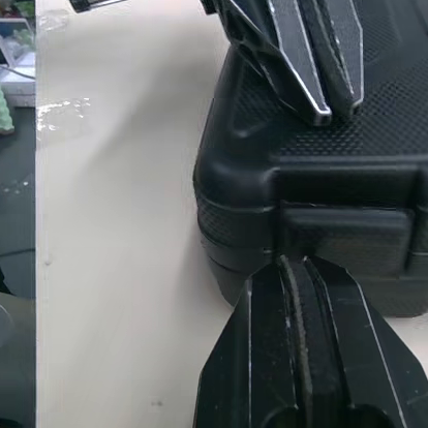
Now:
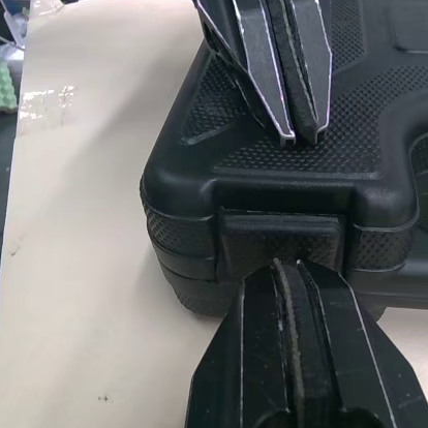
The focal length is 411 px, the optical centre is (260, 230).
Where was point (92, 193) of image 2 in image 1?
[121, 200]
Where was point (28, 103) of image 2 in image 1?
[45, 116]
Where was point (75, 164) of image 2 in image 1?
[100, 173]
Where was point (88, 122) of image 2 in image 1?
[108, 131]
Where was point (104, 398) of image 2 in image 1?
[158, 403]
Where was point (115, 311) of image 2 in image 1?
[159, 316]
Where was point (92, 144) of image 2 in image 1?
[114, 152]
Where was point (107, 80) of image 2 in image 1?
[122, 88]
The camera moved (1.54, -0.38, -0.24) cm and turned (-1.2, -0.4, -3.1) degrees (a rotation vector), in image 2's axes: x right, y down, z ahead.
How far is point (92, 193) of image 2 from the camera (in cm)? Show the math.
In image 1: (121, 200)
Lens distortion: small
Without the rotation = (121, 200) rotated by (1.2, 0.4, 3.1) degrees = (126, 184)
Parallax in x = 126 − 92 = 34 px
Pixels from centre = 126 − 260 = -134 px
Depth = (focal length × move right − pixels from centre × move ahead) ÷ parallax = (411 × 1.54 − (-134) × (-0.24)) ÷ 34 = (632.94 − 32.16) ÷ 34 = 600.78 ÷ 34 = 17.7 cm
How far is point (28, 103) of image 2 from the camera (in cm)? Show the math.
In image 1: (45, 116)
Lens distortion: small
Without the rotation = (45, 116) rotated by (1.2, 0.4, 3.1) degrees = (54, 96)
Parallax in x = 54 − 28 = 26 px
Pixels from centre = 54 − 260 = -206 px
Depth = (focal length × move right − pixels from centre × move ahead) ÷ parallax = (411 × 1.54 − (-206) × (-0.24)) ÷ 26 = (632.94 − 49.44) ÷ 26 = 583.5 ÷ 26 = 22.4 cm
